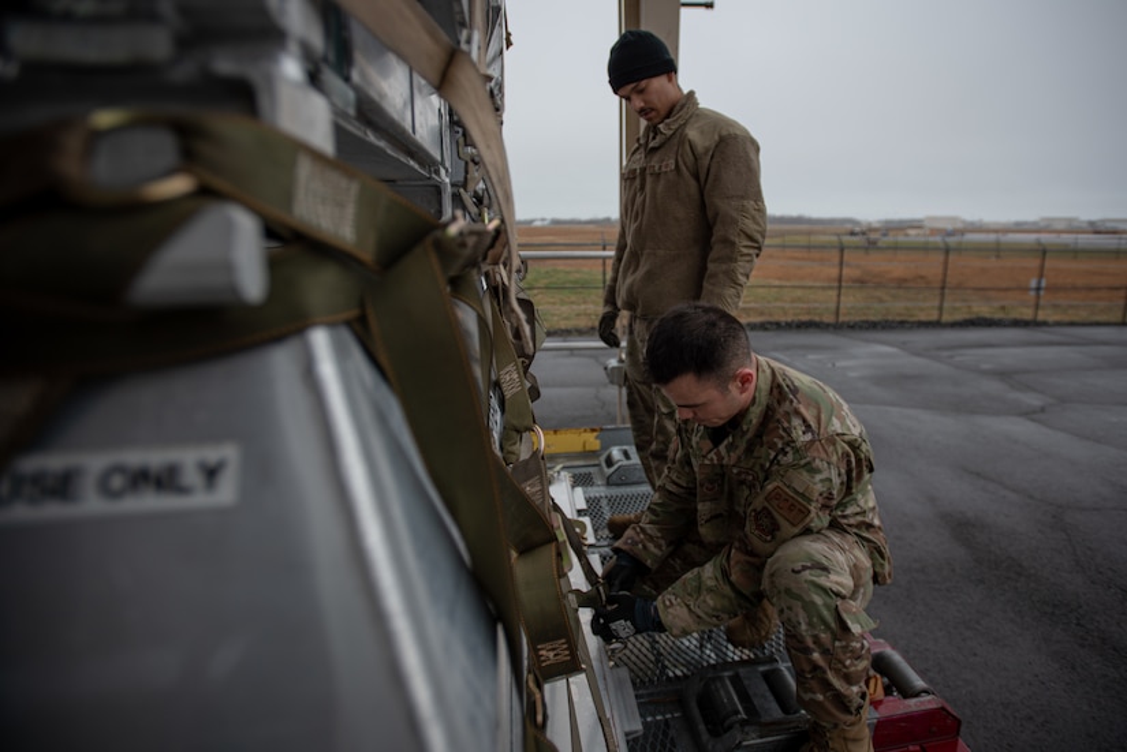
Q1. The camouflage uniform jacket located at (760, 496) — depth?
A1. Close to 1796mm.

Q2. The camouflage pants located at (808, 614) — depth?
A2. Close to 1626mm.

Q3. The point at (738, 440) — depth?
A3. Close to 1877mm.

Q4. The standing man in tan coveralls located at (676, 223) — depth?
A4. Close to 2481mm.

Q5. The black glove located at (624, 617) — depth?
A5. Close to 1810mm.

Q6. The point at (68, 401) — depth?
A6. Close to 719mm.

